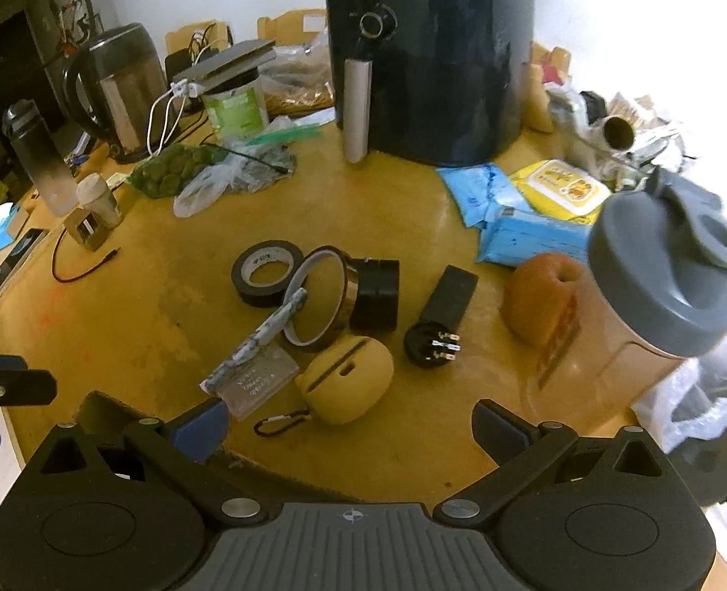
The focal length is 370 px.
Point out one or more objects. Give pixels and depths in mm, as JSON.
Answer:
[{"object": "black spool", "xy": [373, 294], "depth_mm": 273}, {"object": "plug", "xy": [431, 344], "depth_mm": 283}, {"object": "speckled stick", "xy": [257, 342], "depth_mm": 293}, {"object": "apple", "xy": [538, 297], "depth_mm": 263}, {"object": "shaker", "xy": [655, 284], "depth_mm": 115}, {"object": "table", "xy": [167, 314], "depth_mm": 344}]

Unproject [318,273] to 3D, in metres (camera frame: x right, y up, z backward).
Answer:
(-0.044, 0.022, -0.365)

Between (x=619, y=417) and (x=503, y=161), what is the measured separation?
1.192 feet

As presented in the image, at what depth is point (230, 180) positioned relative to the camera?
17.84 inches

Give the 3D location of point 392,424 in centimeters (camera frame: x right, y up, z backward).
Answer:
(2.2, -9.5, -26.5)

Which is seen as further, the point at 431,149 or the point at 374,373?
the point at 431,149

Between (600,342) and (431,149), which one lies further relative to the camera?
(431,149)

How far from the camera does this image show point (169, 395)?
288 millimetres

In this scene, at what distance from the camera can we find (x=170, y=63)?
599mm

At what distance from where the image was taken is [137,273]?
0.39 meters

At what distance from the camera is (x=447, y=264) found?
360mm

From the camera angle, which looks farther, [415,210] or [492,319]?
[415,210]

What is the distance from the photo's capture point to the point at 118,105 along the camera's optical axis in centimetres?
50.3

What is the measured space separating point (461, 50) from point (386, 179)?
0.621 ft

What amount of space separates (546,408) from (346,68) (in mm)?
384

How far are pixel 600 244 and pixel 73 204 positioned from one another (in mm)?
744

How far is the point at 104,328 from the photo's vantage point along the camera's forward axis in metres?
0.34

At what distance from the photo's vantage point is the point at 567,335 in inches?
7.48
